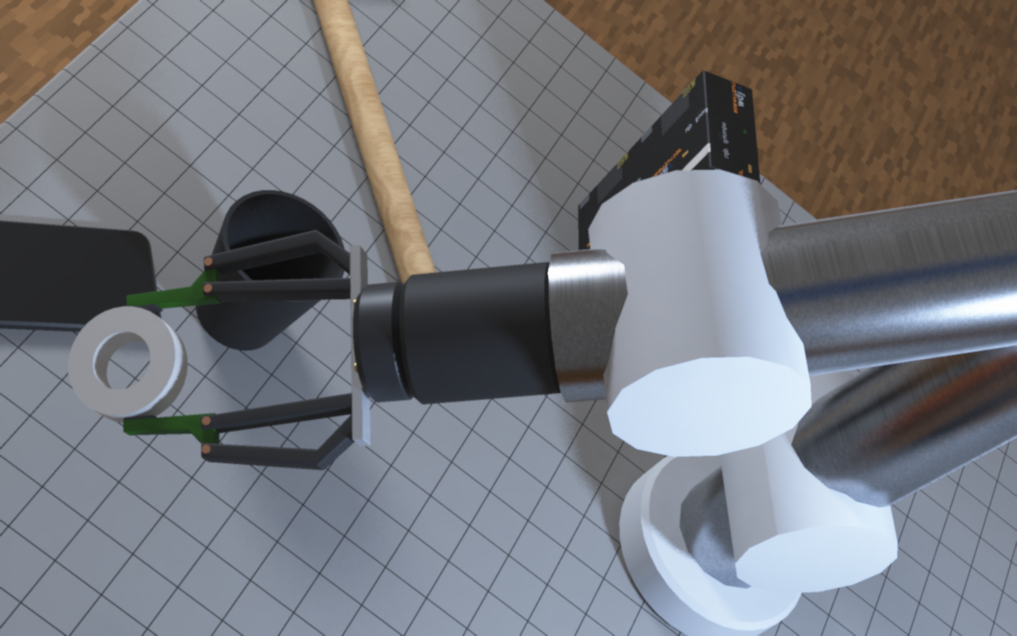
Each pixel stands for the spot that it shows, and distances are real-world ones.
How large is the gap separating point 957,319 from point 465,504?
1.238 feet

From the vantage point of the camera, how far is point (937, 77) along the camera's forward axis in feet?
9.704

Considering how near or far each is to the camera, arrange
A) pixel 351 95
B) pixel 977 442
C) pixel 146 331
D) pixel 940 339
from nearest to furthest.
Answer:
1. pixel 940 339
2. pixel 146 331
3. pixel 977 442
4. pixel 351 95

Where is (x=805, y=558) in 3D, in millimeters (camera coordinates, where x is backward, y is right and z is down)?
(-1038, 182, 148)

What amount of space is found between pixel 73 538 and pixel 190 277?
0.200m

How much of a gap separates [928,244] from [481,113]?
20.33 inches

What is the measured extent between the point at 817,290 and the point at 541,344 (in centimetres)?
13.7

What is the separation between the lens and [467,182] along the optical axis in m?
1.231

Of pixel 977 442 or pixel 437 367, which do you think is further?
pixel 977 442

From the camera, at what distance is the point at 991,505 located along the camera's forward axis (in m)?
1.328

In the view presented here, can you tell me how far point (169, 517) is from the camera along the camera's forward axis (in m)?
0.981

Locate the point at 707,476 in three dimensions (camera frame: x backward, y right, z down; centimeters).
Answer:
(-112.3, 13.2, 10.5)

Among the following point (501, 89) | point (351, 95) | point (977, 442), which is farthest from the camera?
point (501, 89)

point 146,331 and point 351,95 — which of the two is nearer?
point 146,331

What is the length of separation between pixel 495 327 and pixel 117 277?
0.306 meters

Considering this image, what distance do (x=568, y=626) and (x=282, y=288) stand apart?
322mm

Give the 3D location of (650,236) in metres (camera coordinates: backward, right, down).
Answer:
(-0.831, 0.070, -0.040)

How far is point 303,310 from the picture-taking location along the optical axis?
1.020 metres

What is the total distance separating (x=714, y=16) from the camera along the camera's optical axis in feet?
8.978

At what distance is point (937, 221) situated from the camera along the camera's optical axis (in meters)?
0.833

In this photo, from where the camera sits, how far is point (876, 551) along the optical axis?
40.77 inches

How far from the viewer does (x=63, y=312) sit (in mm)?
1006
